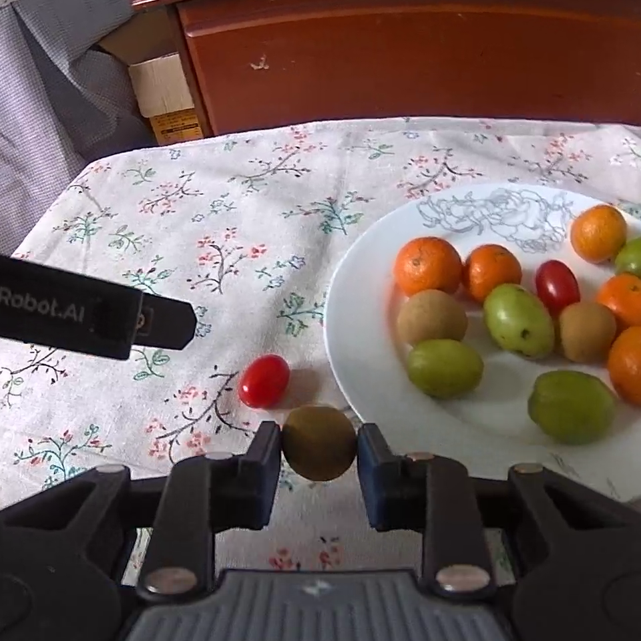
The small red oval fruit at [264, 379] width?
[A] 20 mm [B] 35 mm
[A]
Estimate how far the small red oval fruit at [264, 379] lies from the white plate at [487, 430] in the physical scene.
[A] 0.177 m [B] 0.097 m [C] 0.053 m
[B]
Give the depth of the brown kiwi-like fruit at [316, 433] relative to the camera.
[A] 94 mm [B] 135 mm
[B]
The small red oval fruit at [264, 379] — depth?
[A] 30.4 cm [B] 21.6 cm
[B]
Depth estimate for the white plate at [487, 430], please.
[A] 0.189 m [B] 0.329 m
[A]
